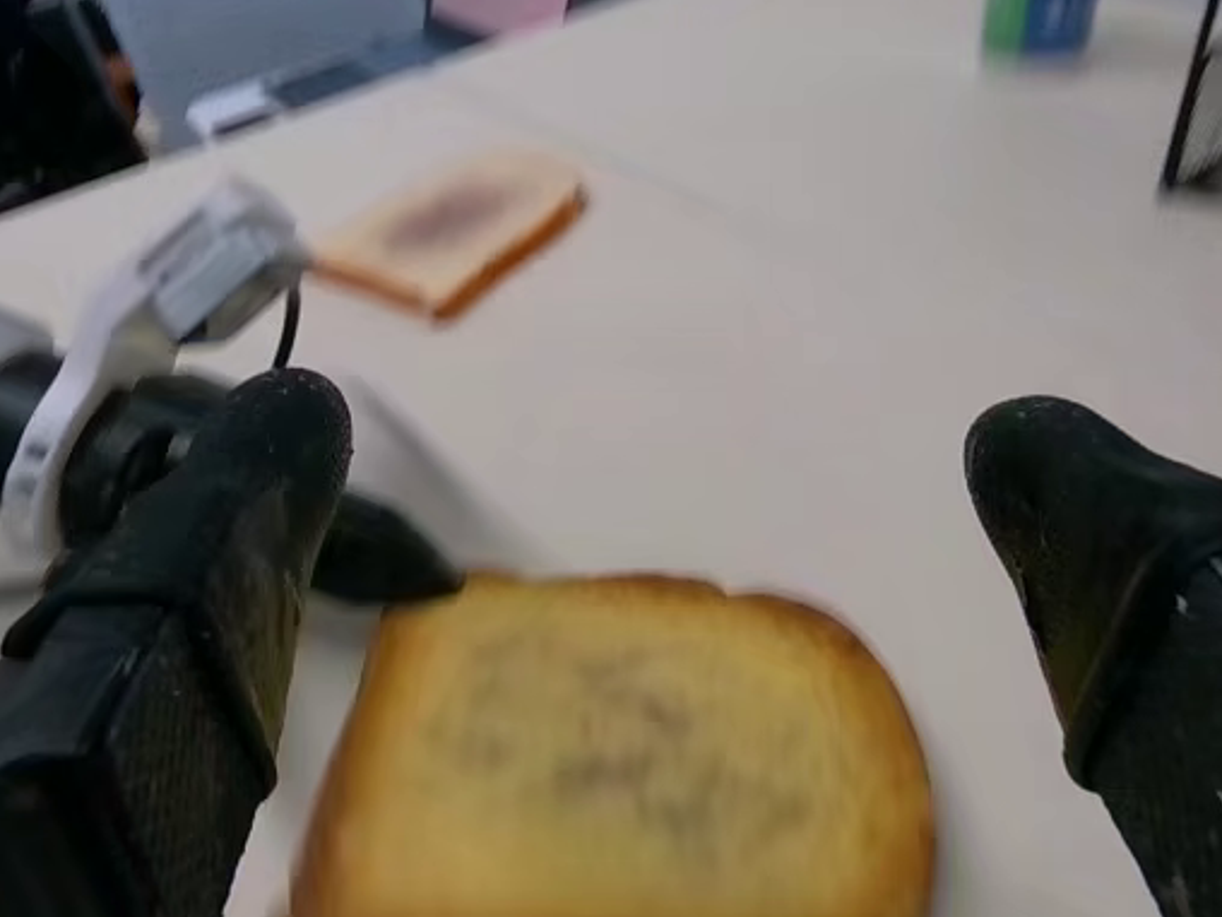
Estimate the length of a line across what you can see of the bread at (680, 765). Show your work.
True size ≈ 13.6 cm
Opposite edges: (333, 765), (924, 765)
Size in pixels = 924 - 333 = 591 px
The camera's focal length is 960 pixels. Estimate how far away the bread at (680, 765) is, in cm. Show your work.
Depth = focal length · true size / size in pixels = 960 · 13.6 / 591 = 22.1 cm
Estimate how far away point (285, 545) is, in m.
0.08
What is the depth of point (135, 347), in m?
0.25
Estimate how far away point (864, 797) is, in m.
0.20
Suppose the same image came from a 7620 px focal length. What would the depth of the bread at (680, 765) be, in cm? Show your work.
Depth = focal length · true size / size in pixels = 7620 · 13.6 / 591 = 175.4 cm
